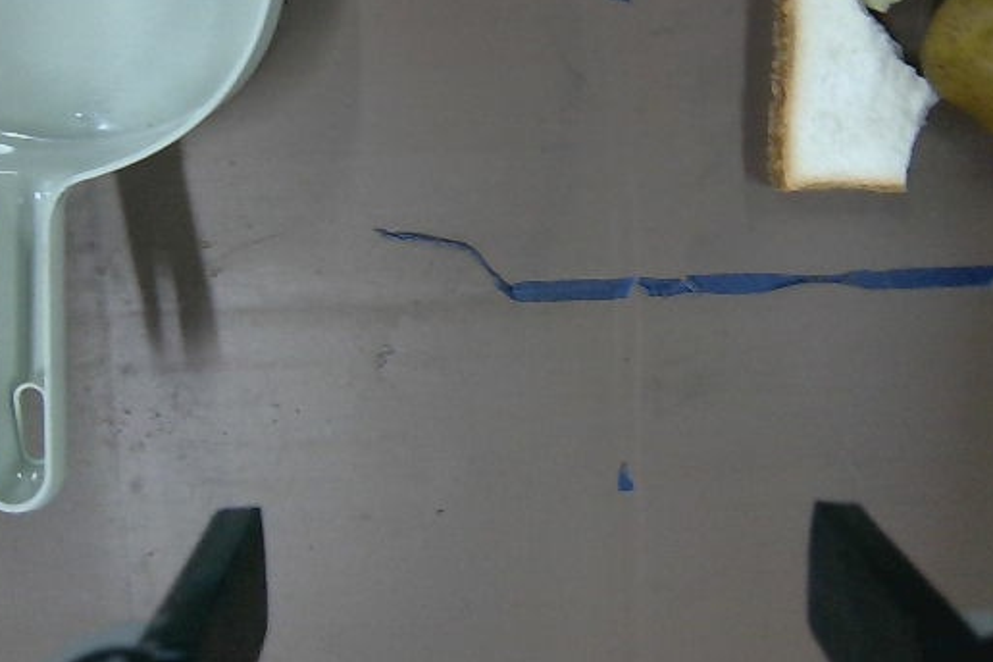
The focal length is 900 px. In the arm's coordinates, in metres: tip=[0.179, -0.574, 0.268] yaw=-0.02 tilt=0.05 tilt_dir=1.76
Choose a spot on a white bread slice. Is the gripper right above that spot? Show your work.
White bread slice: pixel (851, 106)
Going straight down, the gripper lands at: (501, 290)
Offset right in the image ≈ 0.158 m
Offset up in the image ≈ 0.083 m
Image right, in the arm's axes = (cos(yaw), sin(yaw)) = (cos(-0.02), sin(-0.02)) = (1.000, -0.020)
Image up, in the arm's axes = (-sin(yaw), cos(yaw)) = (0.020, 1.000)
Move = offset right × image right + offset up × image up = 0.158 × (1.000, -0.020) + 0.083 × (0.020, 1.000) = (0.160, 0.080) m
Target = tip + move = (0.179, -0.574) + (0.160, 0.080) = (0.339, -0.494) m
Distance to move = √(0.160² + 0.080²) = 0.179 m
Lined up (within 0.02 m)? 0.179 ≥ 0.02, so no
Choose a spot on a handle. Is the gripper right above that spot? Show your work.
Handle: pixel (22, 435)
Going straight down, the gripper lands at: (501, 290)
Offset right in the image ≈ -0.194 m
Offset up in the image ≈ -0.043 m
Image right, in the arm's axes = (cos(yaw), sin(yaw)) = (cos(-0.02), sin(-0.02)) = (1.000, -0.020)
Image up, in the arm's axes = (-sin(yaw), cos(yaw)) = (0.020, 1.000)
Move = offset right × image right + offset up × image up = -0.194 × (1.000, -0.020) + (-0.043) × (0.020, 1.000) = (-0.195, -0.039) m
Target = tip + move = (0.179, -0.574) + (-0.195, -0.039) = (-0.016, -0.613) m
Distance to move = √((-0.195)² + (-0.039)²) = 0.199 m
Lined up (within 0.02 m)? 0.199 ≥ 0.02, so no
